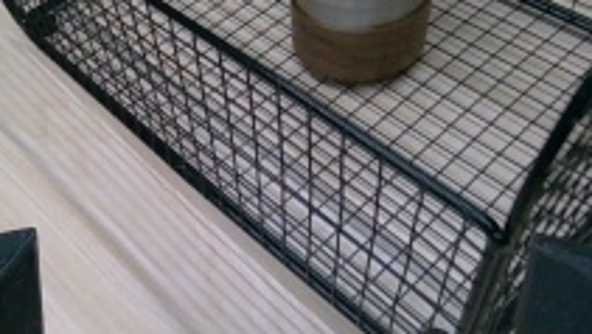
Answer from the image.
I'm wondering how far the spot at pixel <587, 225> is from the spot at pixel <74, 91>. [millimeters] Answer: 259 mm
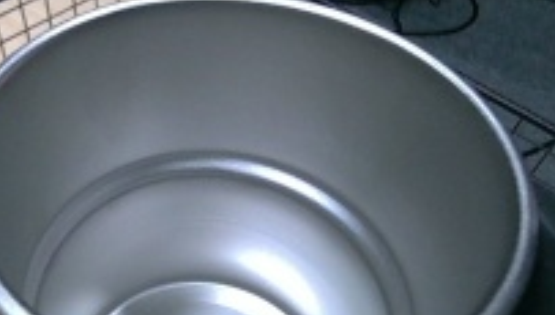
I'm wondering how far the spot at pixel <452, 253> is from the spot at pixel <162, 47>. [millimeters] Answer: 58 mm
